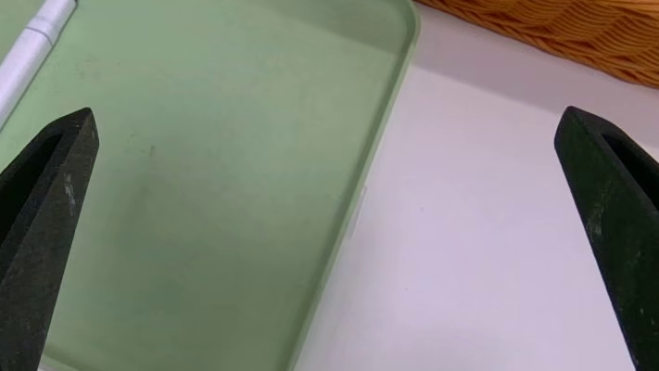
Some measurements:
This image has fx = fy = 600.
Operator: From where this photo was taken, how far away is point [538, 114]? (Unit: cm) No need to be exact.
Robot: about 35 centimetres
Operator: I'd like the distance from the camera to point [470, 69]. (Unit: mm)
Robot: about 357 millimetres
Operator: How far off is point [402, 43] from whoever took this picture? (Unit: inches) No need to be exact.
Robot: about 14 inches
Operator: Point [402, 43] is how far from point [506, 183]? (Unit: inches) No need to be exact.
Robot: about 4 inches
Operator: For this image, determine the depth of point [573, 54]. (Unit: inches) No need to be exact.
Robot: about 14 inches
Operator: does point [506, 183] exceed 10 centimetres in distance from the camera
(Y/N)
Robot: Y
